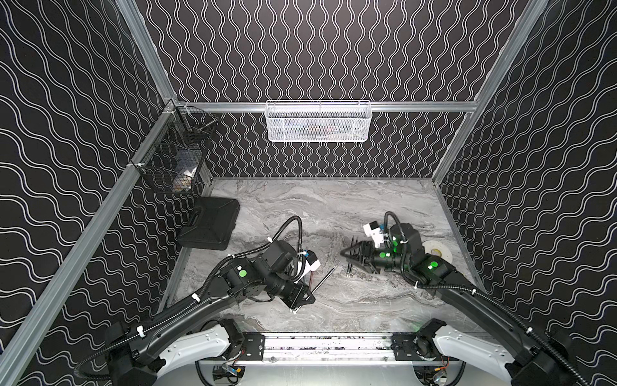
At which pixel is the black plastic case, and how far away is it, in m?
(214, 218), 1.005 m
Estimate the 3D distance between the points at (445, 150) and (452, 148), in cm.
4.2
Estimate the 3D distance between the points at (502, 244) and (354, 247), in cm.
54.5
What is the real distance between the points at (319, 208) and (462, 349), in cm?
70.9
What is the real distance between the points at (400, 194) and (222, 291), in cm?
95.2
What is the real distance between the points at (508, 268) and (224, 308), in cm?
89.4
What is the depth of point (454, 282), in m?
0.526
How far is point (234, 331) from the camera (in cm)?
66.9
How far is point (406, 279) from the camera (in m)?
0.583
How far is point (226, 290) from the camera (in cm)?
47.7
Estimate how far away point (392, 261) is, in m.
0.642
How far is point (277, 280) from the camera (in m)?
0.586
